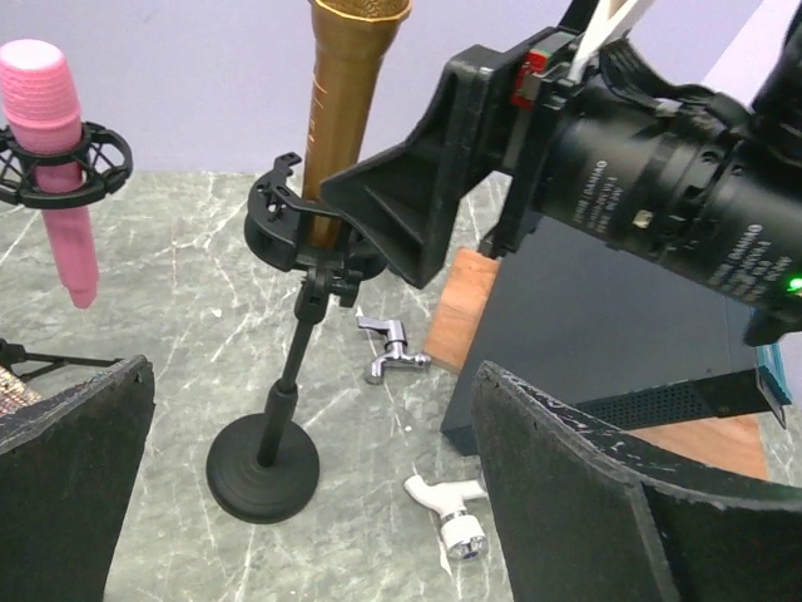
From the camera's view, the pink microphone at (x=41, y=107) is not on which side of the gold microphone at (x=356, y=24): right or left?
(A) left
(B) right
(B)

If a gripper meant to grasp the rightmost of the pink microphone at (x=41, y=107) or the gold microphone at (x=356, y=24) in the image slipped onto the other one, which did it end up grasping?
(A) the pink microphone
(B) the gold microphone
(A)

